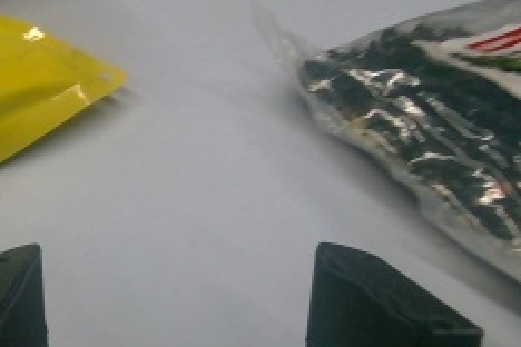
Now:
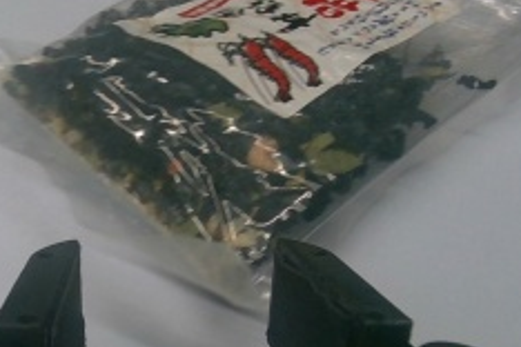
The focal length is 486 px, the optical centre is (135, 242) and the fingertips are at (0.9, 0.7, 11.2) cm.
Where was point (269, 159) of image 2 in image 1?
out of view
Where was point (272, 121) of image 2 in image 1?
out of view
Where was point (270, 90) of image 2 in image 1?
out of view
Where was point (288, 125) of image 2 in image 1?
out of view
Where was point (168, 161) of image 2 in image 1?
[495, 182]
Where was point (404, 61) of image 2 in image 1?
out of view
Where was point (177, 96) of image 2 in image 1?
[501, 124]
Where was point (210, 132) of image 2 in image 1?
out of view
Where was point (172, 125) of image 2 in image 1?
[499, 150]
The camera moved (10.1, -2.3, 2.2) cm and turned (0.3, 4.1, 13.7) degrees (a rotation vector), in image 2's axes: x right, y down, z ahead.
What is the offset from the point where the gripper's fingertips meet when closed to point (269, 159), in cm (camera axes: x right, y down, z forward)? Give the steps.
Match in image 1: out of view, so can't triangulate
Depth ≈ 16.0 cm
Right of the camera = (x - centre x) × depth / focal length = (269 - 135) × 16.0 / 486 = 4.4 cm
Down from the camera = (y - centre y) × depth / focal length = (159 - 242) × 16.0 / 486 = -2.7 cm
From the fingertips = (right, down, depth) - fingertips = (4.4, -2.7, 16.0) - (0.9, 0.7, 11.2) = (3.5, -3.4, 4.8) cm
Would closing now pinch that exact spot? no
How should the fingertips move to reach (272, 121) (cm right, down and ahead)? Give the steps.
Match in image 1: out of view, so can't triangulate
Depth ≈ 16.8 cm
Right of the camera = (x - centre x) × depth / focal length = (272 - 135) × 16.8 / 486 = 4.7 cm
Down from the camera = (y - centre y) × depth / focal length = (121 - 242) × 16.8 / 486 = -4.2 cm
From the fingertips = (right, down, depth) - fingertips = (4.7, -4.2, 16.8) - (0.9, 0.7, 11.2) = (3.8, -4.9, 5.6) cm
Would closing now pinch that exact spot? no
